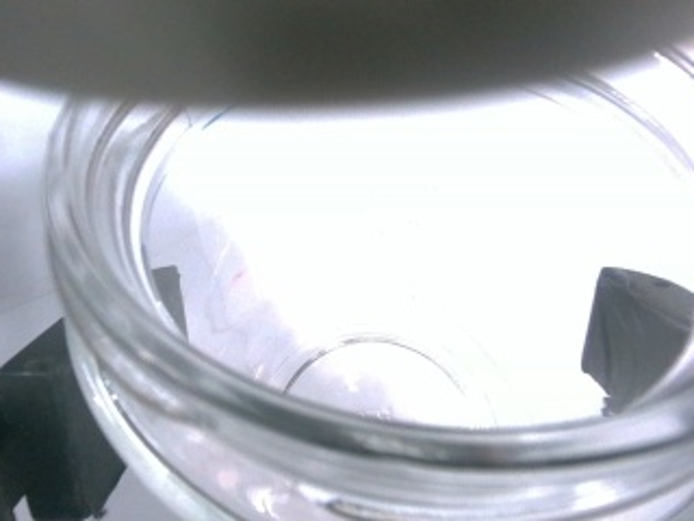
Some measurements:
Query: How far does the surface at (55, 129) lie from the point of view of this shot?
Options: 87.2 cm | 53.7 cm | 33.0 cm | 141.8 cm
Result: 33.0 cm
Query: How far does the surface at (300, 359) lie from the point of view of this shot?
Options: 21.8 cm | 41.8 cm
Result: 21.8 cm
Query: How far does the surface at (434, 394) lie from the point of view of this shot?
Options: 20.7 cm | 10.3 cm
Result: 20.7 cm
Query: How far does the surface at (53, 461) lie from the point of view of this shot?
Options: 6.0 cm | 3.7 cm
Result: 6.0 cm
Query: How far does the surface at (421, 396) lie from the point of view of this shot?
Options: 20.7 cm | 5.1 cm | 10.2 cm | 2.5 cm
Result: 20.7 cm
Query: How far does the surface at (460, 344) lie from the point of view of this shot?
Options: 12.4 cm | 22.1 cm
Result: 22.1 cm
